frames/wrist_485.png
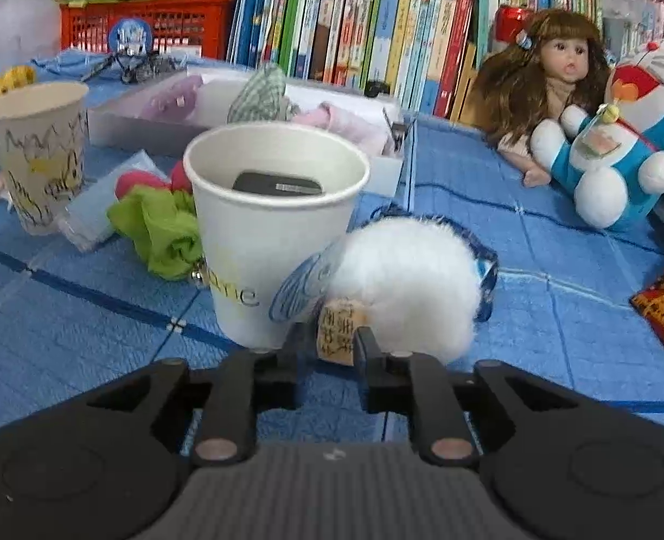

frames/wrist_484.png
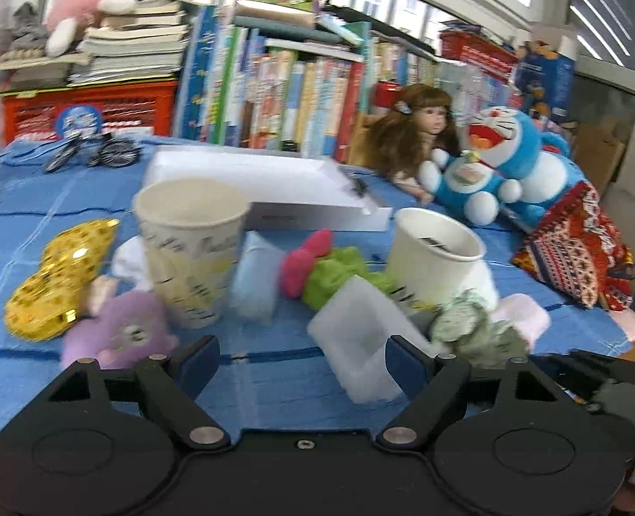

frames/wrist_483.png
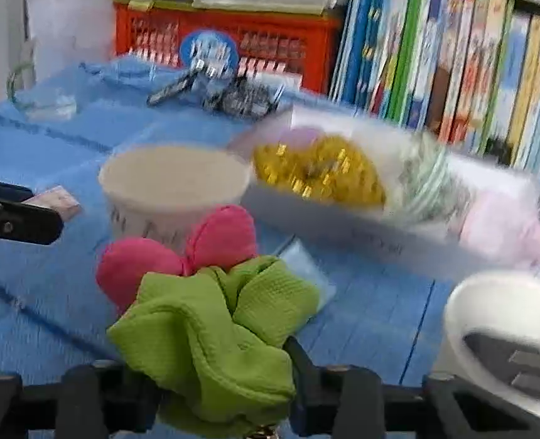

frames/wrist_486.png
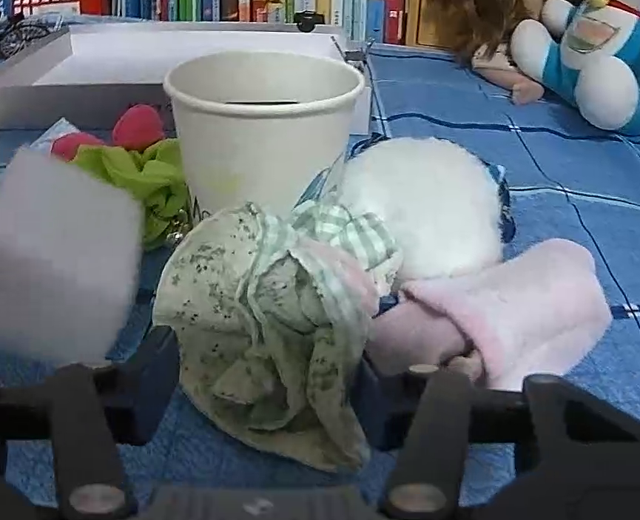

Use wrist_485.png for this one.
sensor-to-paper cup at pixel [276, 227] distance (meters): 0.141
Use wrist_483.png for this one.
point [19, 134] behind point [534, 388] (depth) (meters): 0.323
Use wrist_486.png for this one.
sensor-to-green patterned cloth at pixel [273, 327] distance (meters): 0.130
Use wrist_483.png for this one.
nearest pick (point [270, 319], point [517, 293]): point [270, 319]
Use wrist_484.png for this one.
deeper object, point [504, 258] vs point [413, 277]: point [504, 258]
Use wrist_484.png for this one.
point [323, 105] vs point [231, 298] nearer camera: point [231, 298]
